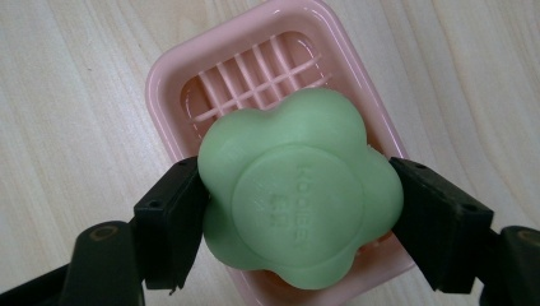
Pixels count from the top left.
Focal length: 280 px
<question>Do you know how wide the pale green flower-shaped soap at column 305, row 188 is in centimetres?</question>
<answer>5.7 centimeters.</answer>
